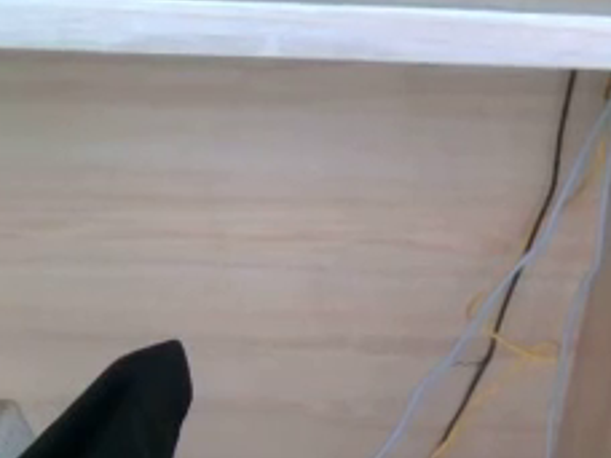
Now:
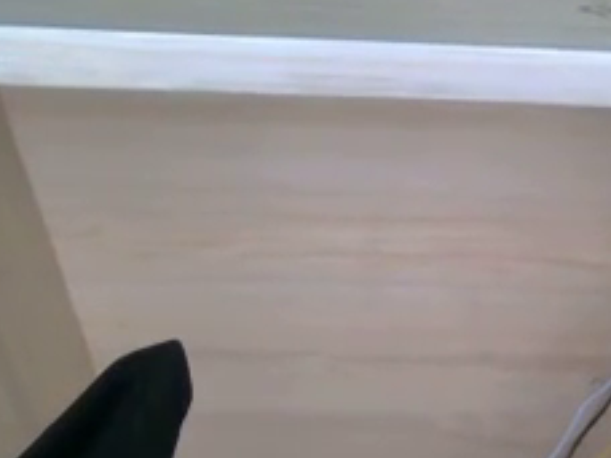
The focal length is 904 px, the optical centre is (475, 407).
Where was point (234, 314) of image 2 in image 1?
[84, 295]
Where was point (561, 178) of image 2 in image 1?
[387, 157]
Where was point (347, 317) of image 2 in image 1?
[197, 298]
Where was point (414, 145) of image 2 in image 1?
[234, 124]
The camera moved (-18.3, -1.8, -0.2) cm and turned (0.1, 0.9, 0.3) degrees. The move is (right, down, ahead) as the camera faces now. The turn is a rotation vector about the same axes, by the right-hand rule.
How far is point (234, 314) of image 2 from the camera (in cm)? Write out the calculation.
In image 1: (84, 295)
Lens distortion: small
Without the rotation = (84, 295) rotated by (-0.1, -0.9, -0.3) degrees = (67, 298)
Shift in x = 67 - 234 = -167 px
Pixels from centre = 67 - 475 = -408 px
Depth = (focal length * move right - pixels from centre * move ahead) / shift = (904 * (-18.3) - (-408) * (-0.2)) / (-167) = (-16543.2 - 81.6) / (-167) = -16624.8 / (-167) = 99.5 cm
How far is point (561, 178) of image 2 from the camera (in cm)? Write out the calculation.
In image 1: (387, 157)
Lens distortion: small
Without the rotation = (387, 157) rotated by (-0.1, -0.9, -0.3) degrees = (371, 159)
Shift in x = 371 - 561 = -190 px
Pixels from centre = 371 - 475 = -104 px
Depth = (focal length * move right - pixels from centre * move ahead) / shift = (904 * (-18.3) - (-104) * (-0.2)) / (-190) = (-16543.2 - 20.8) / (-190) = -16564 / (-190) = 87.2 cm
